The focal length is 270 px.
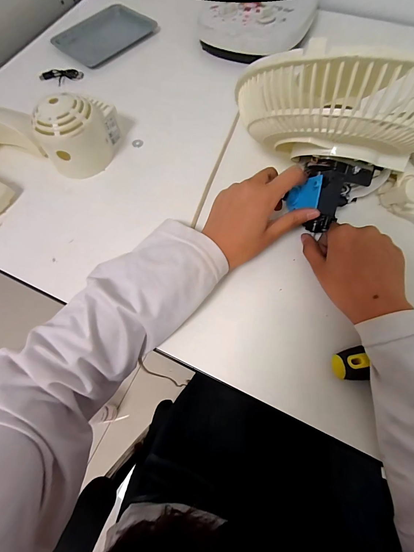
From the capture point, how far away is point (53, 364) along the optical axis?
0.224m

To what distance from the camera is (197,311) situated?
30.0 centimetres

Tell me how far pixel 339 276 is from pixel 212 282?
0.392 ft

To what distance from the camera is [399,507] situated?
228 mm

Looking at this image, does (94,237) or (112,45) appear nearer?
(94,237)

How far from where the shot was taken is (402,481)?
0.727ft

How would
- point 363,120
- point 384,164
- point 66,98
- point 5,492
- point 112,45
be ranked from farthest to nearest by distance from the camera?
point 112,45 → point 66,98 → point 384,164 → point 363,120 → point 5,492

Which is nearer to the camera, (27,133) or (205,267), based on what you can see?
(205,267)

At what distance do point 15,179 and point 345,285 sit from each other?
445 millimetres

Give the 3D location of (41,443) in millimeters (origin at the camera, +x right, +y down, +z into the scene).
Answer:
(-123, 125, 204)

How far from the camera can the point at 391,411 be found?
22.7 cm

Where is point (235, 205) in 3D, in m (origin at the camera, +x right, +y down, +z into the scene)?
(0.029, -0.072, 0.279)

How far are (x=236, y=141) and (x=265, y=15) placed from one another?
22.6cm

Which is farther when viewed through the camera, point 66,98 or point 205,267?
point 66,98

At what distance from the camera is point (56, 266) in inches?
12.86

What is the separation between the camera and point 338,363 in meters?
0.255

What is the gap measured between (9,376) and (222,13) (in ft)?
1.932

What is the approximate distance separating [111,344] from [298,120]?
274 millimetres

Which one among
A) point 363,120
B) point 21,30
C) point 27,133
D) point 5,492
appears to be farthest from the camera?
point 21,30

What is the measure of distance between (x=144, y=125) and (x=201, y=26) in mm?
206

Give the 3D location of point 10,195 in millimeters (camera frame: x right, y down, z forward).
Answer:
(-261, -106, 360)

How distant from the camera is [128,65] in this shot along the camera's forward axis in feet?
1.573

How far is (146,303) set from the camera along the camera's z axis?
248 mm
